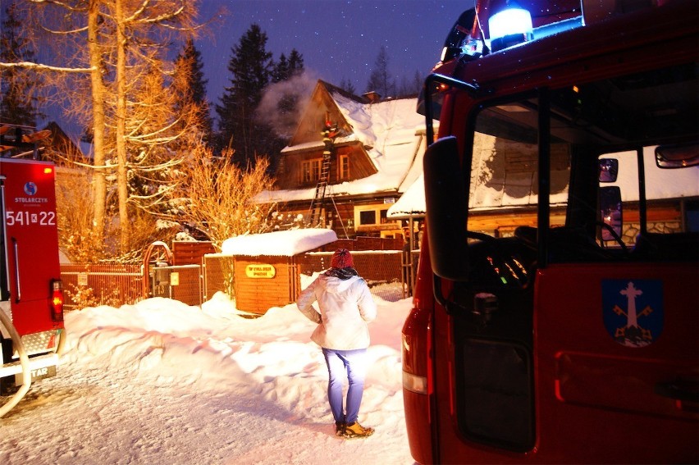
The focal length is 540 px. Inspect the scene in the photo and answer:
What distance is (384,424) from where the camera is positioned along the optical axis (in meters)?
5.39

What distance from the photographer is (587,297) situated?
7.29 ft

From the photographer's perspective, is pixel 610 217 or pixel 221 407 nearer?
pixel 610 217

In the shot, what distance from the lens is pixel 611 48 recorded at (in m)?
2.24

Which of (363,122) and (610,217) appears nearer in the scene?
(610,217)

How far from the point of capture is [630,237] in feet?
9.29

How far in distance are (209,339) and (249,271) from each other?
462 centimetres

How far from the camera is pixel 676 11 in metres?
2.10

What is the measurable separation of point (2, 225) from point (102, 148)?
45.4ft

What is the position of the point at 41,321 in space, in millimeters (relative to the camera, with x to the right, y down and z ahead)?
(-3742, 1076, 6582)

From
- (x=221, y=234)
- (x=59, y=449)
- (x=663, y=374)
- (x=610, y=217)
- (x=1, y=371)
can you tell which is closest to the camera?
(x=663, y=374)

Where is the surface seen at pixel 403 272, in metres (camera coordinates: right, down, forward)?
(1.39, 1.04, 14.05)

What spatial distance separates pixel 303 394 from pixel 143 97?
15.7 metres

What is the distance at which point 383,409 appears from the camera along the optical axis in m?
5.74

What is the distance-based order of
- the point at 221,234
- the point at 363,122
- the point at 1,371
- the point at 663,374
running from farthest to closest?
the point at 363,122
the point at 221,234
the point at 1,371
the point at 663,374

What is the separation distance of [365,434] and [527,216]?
320 cm

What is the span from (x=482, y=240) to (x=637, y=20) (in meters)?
1.18

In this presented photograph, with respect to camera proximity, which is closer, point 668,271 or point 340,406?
point 668,271

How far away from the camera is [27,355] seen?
6.32 meters

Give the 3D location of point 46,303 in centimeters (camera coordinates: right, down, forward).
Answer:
(-370, 86, 662)

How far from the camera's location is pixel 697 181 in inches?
98.5

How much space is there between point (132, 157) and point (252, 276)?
11.7 metres

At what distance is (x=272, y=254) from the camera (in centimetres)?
1275
